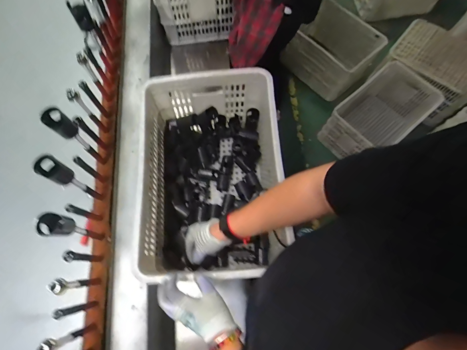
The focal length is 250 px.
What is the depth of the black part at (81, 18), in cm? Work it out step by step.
Edge pixels: (67, 0), (86, 32)
Real size ~ 9.1 cm
Size in the image = sqrt((86 - 67)**2 + (32 - 0)**2) = 37 px
Distance = focal length * real size / size in the image = 250 * 9.1 / 37 = 61.5 cm
